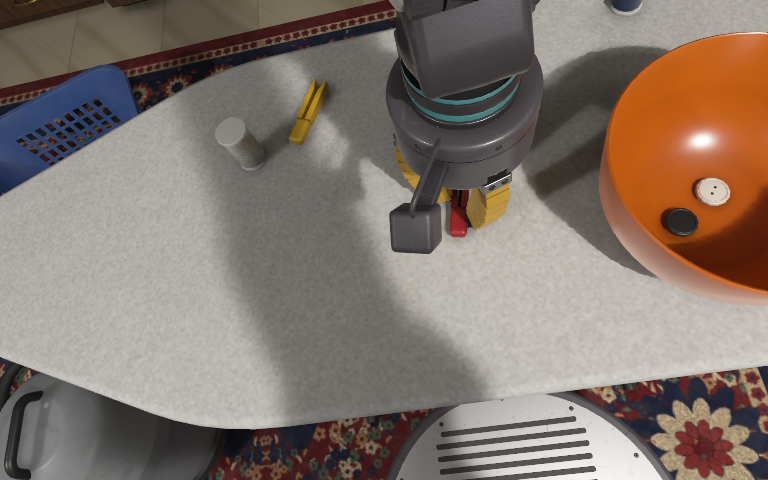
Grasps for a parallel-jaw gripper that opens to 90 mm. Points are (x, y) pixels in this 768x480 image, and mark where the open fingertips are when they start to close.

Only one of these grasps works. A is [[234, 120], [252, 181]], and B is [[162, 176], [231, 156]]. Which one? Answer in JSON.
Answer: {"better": "A", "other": "finger_hits_object"}

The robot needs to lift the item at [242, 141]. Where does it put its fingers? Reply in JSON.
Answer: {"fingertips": [[224, 166], [266, 132]]}

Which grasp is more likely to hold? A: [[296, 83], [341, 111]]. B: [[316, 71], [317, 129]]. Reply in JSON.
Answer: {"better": "A", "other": "slips"}

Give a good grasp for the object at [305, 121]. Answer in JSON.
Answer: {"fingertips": [[293, 111], [326, 118]]}

